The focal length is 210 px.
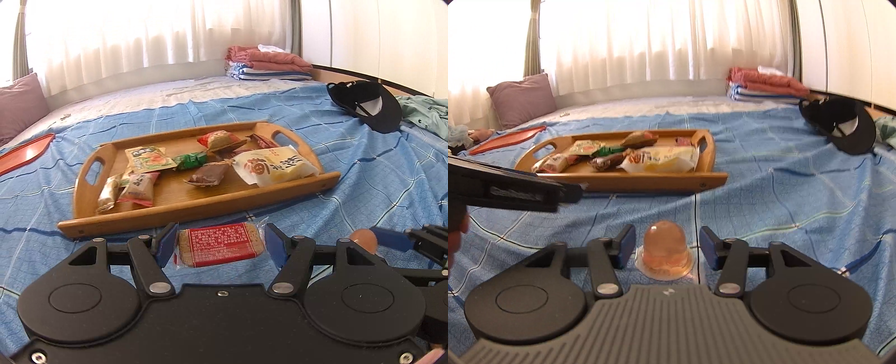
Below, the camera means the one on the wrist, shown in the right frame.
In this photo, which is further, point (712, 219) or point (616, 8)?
point (616, 8)

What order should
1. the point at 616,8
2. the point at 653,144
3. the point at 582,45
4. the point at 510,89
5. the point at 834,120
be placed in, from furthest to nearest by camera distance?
the point at 582,45 > the point at 616,8 > the point at 510,89 > the point at 834,120 > the point at 653,144

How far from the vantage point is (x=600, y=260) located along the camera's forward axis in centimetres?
7.4

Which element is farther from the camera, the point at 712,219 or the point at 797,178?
the point at 797,178

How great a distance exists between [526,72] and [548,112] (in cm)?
45.6

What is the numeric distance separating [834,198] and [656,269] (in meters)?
0.249

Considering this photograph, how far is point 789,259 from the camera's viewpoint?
74mm

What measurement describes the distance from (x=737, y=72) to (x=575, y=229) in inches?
60.19

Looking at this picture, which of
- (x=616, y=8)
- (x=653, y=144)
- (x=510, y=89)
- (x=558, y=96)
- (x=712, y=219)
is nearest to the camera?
(x=712, y=219)

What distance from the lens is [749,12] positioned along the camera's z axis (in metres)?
1.233

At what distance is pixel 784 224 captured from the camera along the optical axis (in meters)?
0.188

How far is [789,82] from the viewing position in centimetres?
113.0

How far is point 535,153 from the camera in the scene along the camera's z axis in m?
0.381

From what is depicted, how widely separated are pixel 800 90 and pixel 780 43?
1.931 feet

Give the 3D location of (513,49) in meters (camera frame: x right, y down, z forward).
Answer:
(-1.334, -1.098, 1.138)

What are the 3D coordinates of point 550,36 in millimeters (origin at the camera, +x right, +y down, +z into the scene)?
(-1108, -1325, 1371)

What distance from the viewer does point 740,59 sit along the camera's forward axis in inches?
57.70

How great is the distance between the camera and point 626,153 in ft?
1.057

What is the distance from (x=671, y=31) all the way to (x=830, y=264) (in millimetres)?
1751

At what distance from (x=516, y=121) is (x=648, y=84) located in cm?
109.4

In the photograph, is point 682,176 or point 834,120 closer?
point 682,176

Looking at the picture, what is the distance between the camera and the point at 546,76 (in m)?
1.497

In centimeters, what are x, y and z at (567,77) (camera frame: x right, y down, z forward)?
(-92.8, -91.5, 155.9)
